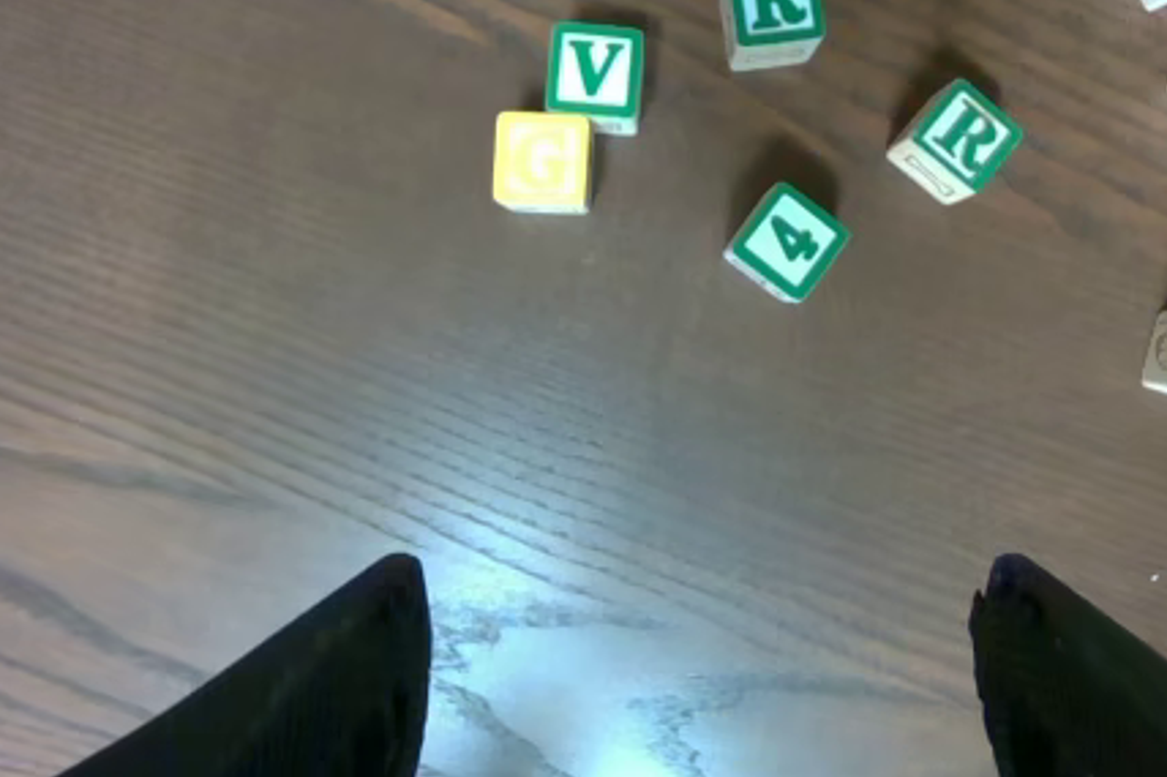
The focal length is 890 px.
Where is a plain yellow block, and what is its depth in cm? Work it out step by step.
Location: (541, 184)
Edges: (540, 212), (545, 114)
Size in pixels = sqrt((545 - 540)^2 + (212 - 114)^2) = 98 px
Physical size ≈ 3.2 cm
Depth = focal length * physical size / size in pixels = 890 * 3.2 / 98 = 29.1 cm
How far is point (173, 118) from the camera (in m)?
0.315
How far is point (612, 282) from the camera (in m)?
0.322
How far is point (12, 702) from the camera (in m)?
0.309
